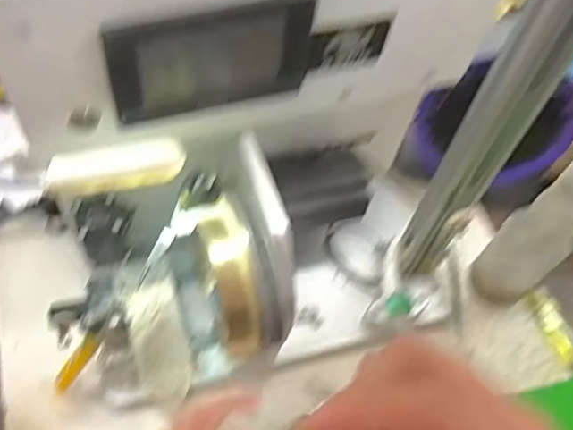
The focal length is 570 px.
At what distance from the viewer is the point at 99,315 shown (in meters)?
0.421

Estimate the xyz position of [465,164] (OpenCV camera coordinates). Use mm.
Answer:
(127, -36, 454)

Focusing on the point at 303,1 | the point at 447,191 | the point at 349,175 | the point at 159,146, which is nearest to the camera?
the point at 159,146

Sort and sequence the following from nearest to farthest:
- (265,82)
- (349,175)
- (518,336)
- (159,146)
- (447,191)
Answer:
(159,146) → (265,82) → (447,191) → (349,175) → (518,336)

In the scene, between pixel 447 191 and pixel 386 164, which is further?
pixel 386 164

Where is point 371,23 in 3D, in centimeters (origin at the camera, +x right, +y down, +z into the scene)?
(5.4, -12.8, 41.3)

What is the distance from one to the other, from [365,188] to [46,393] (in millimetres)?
351

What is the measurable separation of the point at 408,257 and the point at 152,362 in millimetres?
260

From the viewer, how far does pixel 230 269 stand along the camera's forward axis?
0.396 meters

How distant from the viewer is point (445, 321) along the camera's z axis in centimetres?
57.3

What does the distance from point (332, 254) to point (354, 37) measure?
25.2 centimetres

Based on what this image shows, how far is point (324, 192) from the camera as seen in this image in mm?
539

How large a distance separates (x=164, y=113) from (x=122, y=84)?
0.045 meters

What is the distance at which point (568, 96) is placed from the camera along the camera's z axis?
57.6 cm

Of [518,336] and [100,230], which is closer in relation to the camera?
[100,230]

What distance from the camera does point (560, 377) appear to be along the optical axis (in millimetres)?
572

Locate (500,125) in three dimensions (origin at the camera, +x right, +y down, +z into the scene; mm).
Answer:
(140, -59, 421)

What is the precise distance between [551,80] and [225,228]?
0.749 ft

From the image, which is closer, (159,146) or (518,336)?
(159,146)

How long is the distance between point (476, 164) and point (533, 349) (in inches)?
9.36

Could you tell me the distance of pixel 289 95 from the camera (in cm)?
43.9

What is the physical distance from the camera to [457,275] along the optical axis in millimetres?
580

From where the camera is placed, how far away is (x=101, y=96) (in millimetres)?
379
